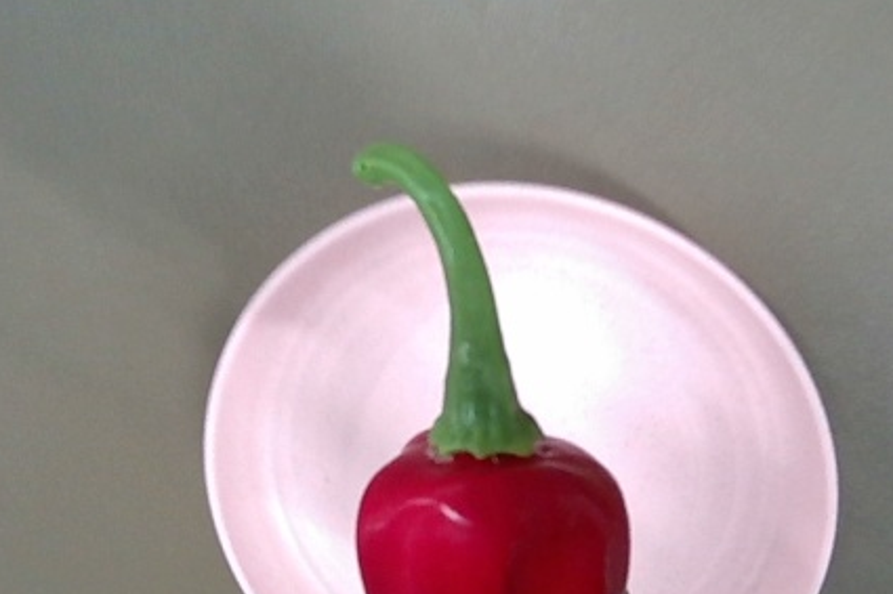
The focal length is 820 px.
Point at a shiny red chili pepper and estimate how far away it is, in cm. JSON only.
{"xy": [492, 525], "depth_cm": 11.1}
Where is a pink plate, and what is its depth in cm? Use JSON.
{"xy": [650, 362], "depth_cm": 25.5}
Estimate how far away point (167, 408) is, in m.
0.290
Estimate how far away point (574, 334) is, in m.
0.255
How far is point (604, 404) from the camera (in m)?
0.261
